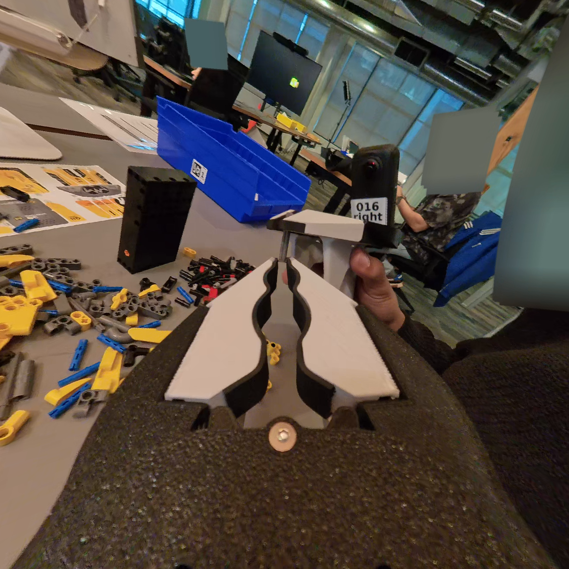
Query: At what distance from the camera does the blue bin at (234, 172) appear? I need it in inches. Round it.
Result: Estimated at 16 inches.
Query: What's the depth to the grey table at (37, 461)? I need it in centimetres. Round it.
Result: Roughly 13 centimetres.
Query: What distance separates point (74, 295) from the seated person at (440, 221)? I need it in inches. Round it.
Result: I'd say 77 inches.
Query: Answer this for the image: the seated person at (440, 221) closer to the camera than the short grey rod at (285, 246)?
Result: no
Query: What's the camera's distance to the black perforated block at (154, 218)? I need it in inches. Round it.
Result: Maybe 9 inches.
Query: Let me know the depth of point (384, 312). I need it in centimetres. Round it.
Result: About 24 centimetres.
